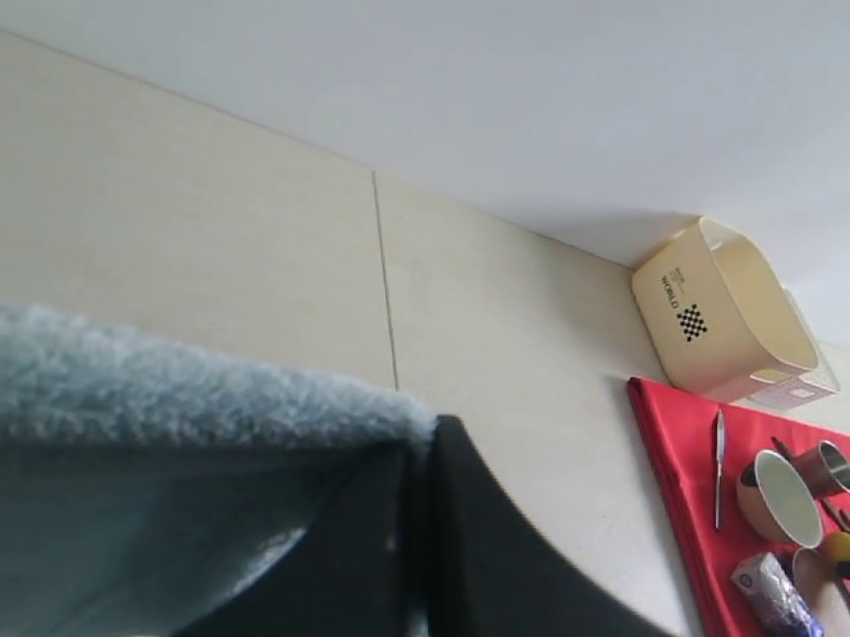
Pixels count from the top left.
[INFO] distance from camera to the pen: 0.906 meters
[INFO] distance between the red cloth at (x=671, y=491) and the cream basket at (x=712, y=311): 0.258 meters
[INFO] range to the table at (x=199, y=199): 0.641 meters
